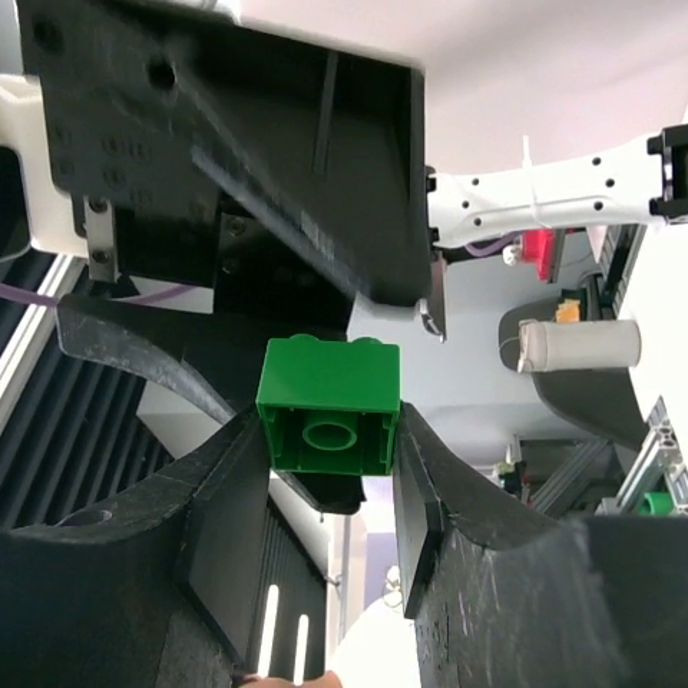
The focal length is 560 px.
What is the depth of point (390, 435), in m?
0.129
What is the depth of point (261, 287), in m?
0.196
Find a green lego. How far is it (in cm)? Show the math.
Position in the image: (330, 404)
Opposite edges: (257, 401), (398, 408)
Size in pixels = sqrt((398 - 257)^2 + (408 - 401)^2) = 141 px
Physical size ≈ 3.0 cm
Depth = focal length * physical size / size in pixels = 560 * 3.0 / 141 = 11.9 cm
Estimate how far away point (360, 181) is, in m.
0.117
